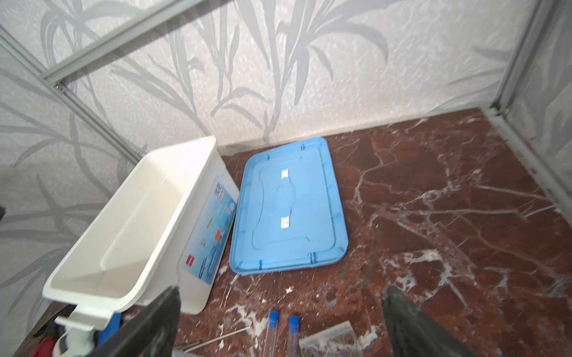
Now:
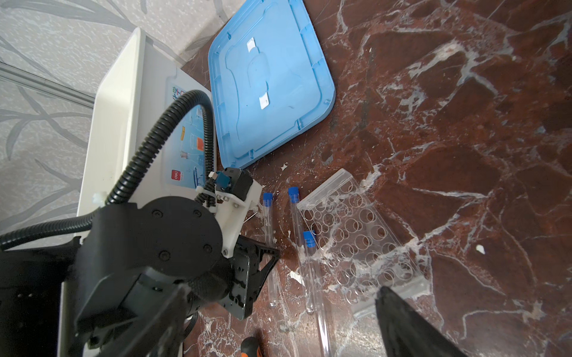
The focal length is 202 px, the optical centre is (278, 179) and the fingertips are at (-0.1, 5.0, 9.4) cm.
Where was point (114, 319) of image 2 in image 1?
out of view
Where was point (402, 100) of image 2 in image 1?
[398, 277]
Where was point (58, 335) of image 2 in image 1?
out of view
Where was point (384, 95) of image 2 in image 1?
[385, 266]
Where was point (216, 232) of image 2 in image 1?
out of view
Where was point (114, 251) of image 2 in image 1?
out of view
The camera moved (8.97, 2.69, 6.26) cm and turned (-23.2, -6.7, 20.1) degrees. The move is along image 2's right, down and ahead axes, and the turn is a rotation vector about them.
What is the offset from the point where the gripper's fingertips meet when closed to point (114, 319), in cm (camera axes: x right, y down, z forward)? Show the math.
Match in image 1: out of view, so can't triangulate
Estimated depth ≈ 12.5 cm
Right of the camera ≈ -10.2 cm
Down from the camera ≈ 8.1 cm
From the fingertips = (right, down, depth) - fingertips = (-10.2, 8.1, 12.5) - (-0.1, 5.0, 9.4) = (-10.1, 3.1, 3.1) cm
Between the fingers? no
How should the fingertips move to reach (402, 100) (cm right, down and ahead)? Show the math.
Match in image 1: (398, 277)
Lens distortion: small, but non-square pixels can throw off triangulation
Estimated depth ≈ 24.3 cm
Right of the camera ≈ 15.0 cm
Down from the camera ≈ -9.0 cm
From the fingertips = (right, down, depth) - fingertips = (15.0, -9.0, 24.3) - (-0.1, 5.0, 9.4) = (15.1, -14.0, 14.9) cm
Between the fingers? no
